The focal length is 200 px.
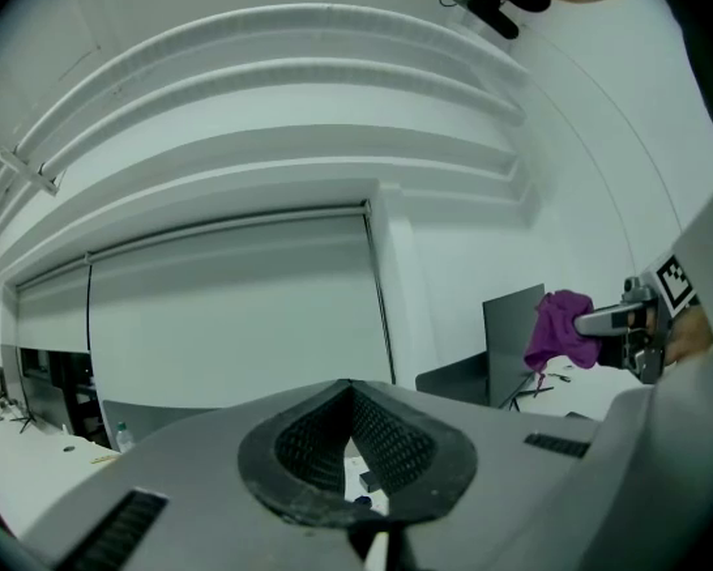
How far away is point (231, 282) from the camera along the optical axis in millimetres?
795

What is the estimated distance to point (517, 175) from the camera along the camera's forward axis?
974 mm

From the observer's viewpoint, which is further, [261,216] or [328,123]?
[261,216]

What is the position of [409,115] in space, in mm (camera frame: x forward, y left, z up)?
(779, -268, 840)

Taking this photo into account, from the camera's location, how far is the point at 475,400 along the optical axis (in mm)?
637

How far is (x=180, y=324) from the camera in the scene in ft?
2.327

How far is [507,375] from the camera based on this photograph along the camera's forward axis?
1.678ft

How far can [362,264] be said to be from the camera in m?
0.929

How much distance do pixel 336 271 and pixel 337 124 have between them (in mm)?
644

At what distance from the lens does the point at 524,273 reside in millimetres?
908

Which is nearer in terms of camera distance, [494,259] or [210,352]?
[210,352]

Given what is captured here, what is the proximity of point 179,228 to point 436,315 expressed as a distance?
1274 millimetres

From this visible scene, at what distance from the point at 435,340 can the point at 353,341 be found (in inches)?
13.72

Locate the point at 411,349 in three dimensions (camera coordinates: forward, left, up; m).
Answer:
(0.685, -0.202, -0.233)

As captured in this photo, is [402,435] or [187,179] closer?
[402,435]

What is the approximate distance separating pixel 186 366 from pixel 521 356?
1369 millimetres

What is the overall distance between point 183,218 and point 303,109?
75.3cm

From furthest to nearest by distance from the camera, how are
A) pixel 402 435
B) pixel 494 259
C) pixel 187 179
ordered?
1. pixel 494 259
2. pixel 187 179
3. pixel 402 435

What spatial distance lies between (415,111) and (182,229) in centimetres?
132.8

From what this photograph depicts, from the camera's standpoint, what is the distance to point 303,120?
0.659 meters

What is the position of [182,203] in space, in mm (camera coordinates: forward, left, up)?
(630, 739, 352)

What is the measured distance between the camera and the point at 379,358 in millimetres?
862

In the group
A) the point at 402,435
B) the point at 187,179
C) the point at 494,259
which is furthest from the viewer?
the point at 494,259
